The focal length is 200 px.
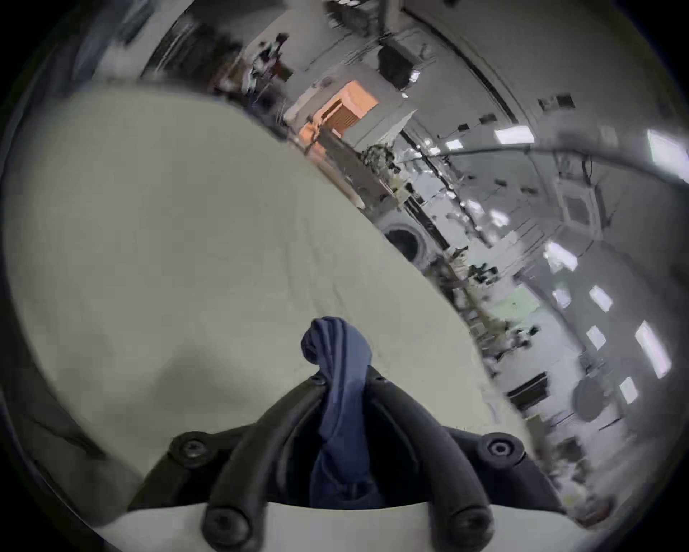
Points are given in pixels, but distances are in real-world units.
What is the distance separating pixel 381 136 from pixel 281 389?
664.4 centimetres

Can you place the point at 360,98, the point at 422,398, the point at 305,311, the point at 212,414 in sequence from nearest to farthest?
1. the point at 212,414
2. the point at 305,311
3. the point at 422,398
4. the point at 360,98

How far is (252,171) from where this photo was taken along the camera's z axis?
1.449 feet

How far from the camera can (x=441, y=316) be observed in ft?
3.227

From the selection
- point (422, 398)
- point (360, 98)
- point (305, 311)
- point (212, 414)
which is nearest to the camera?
point (212, 414)

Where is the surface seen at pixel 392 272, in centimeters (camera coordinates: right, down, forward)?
(19.1, -1.8, 80.7)

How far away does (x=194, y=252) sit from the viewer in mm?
221

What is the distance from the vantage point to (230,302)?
230 mm

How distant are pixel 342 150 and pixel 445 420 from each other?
67.27 inches

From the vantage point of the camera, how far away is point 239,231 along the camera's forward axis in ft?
1.004

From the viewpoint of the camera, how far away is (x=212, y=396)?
151 millimetres

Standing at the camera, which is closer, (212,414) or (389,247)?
(212,414)

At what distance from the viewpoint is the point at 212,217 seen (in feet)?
0.897

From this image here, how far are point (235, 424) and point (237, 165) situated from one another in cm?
51.0

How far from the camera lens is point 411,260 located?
1.771 m

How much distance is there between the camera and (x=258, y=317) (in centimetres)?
24.9

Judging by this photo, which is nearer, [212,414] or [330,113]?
[212,414]

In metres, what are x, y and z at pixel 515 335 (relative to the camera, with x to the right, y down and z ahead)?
(3.506, 1.203, 3.141)

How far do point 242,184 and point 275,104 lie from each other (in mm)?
5464

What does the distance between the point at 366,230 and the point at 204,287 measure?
0.778m

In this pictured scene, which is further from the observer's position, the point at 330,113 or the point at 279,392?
the point at 330,113

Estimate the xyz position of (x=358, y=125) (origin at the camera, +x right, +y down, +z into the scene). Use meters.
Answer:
(0.414, -4.492, 5.031)

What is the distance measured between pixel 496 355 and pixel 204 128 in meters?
5.107
